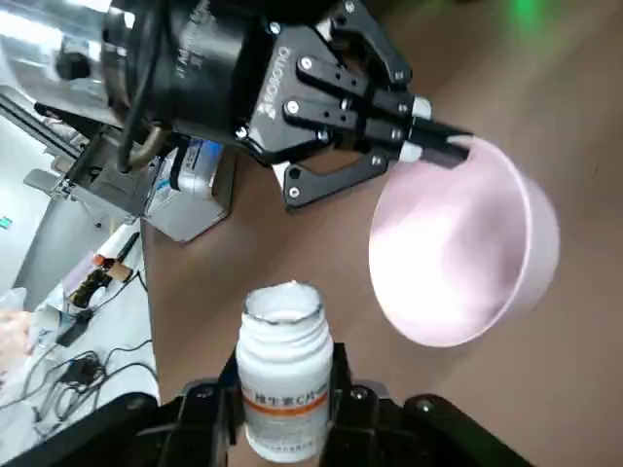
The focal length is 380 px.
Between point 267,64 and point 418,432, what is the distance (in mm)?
175

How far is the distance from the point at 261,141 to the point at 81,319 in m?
1.04

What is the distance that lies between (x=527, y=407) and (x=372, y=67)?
0.987ft

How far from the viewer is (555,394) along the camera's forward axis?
31.0 cm

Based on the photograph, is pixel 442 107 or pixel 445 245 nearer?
pixel 445 245

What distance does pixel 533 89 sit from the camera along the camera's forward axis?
1.691 ft

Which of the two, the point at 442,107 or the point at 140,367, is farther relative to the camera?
the point at 140,367

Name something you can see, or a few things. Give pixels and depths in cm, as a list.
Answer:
- bowl (462, 258): 23.5 cm
- little white vitamin box (284, 375): 11.8 cm

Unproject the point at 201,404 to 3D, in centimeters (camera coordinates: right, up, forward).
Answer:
(-3.1, -4.5, 10.3)

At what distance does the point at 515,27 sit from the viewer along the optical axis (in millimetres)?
617

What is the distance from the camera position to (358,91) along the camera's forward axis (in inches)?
7.57

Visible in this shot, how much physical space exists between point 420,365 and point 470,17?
0.67 metres

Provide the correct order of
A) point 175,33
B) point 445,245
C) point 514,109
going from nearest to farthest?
point 175,33
point 445,245
point 514,109

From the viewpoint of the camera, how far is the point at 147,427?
0.10m

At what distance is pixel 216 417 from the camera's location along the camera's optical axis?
9.8 centimetres

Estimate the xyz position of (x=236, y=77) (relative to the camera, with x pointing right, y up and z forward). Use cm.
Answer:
(-3.7, 7.7, 17.8)

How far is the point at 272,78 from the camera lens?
19.1 centimetres

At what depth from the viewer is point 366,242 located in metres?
0.54
